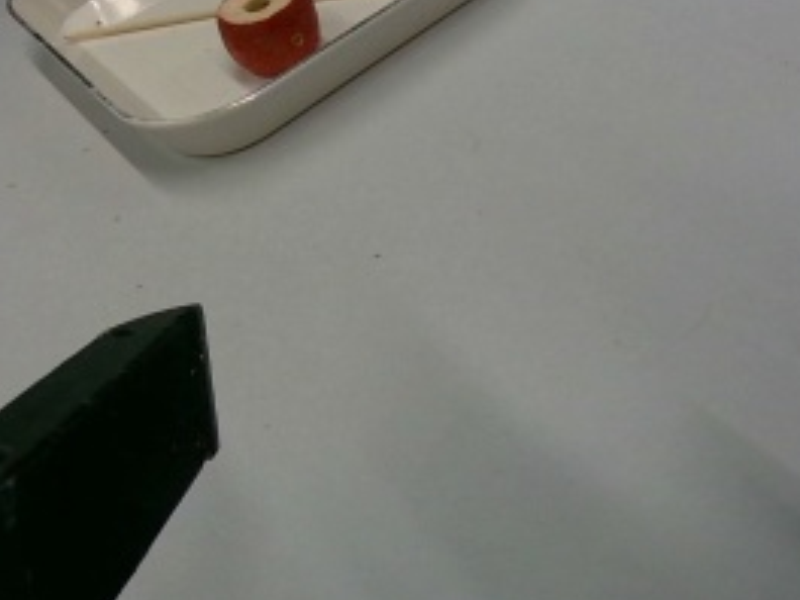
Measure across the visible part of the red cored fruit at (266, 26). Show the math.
Real span ≈ 3.0 cm
Edges: (226, 47), (312, 4)
Span in pixels = √((312 − 226)² + (47 − 4)²) = 96 px
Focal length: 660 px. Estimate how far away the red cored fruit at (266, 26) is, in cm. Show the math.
Distance = focal length × real span ÷ span in pixels = 660 × 3.0 ÷ 96 = 20.6 cm
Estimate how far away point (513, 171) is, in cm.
17.3
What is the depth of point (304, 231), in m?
0.17
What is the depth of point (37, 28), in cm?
22.4
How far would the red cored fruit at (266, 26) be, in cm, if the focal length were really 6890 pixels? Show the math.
Distance = focal length × real span ÷ span in pixels = 6890 × 3.0 ÷ 96 = 215.3 cm
